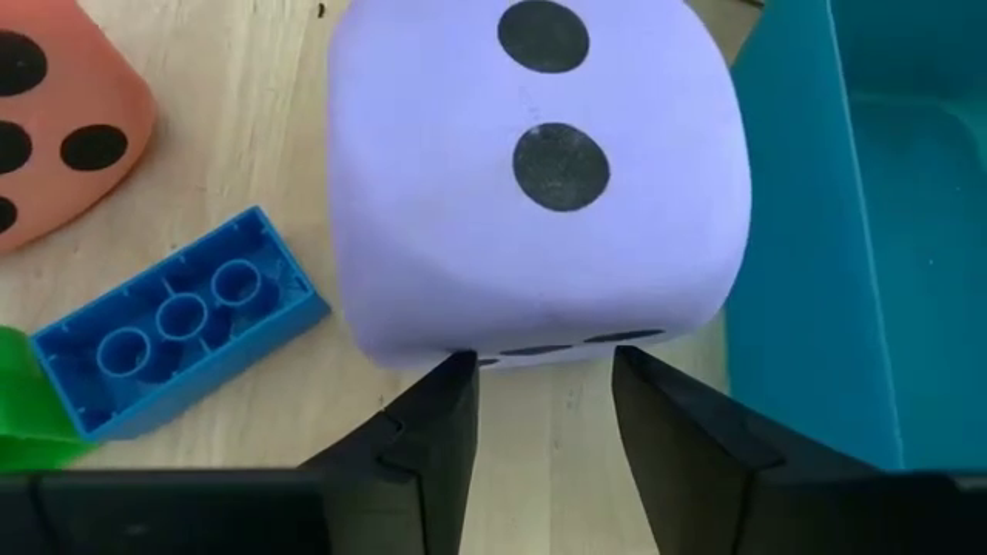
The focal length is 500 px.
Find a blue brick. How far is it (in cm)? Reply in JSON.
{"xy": [145, 349], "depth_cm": 13.0}
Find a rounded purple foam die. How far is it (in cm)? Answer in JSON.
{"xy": [540, 178], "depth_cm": 8.3}
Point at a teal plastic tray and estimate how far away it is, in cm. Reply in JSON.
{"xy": [858, 302], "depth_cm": 10.5}
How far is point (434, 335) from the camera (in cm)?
8.4
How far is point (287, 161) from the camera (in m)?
0.168
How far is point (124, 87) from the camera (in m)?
0.135
